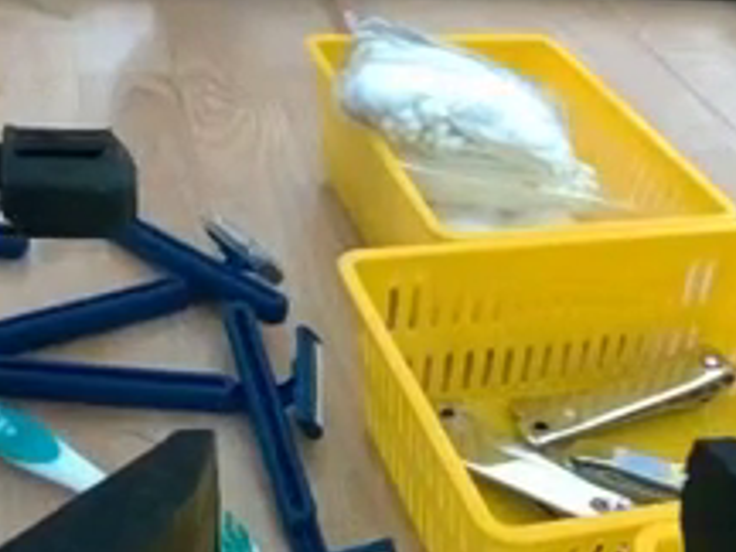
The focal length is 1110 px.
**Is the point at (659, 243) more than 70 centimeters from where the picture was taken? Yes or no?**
no

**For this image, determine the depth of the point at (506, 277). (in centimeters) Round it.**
34

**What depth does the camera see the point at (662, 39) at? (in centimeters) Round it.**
67

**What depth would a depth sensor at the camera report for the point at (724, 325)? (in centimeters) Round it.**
38

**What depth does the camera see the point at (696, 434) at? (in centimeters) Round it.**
36

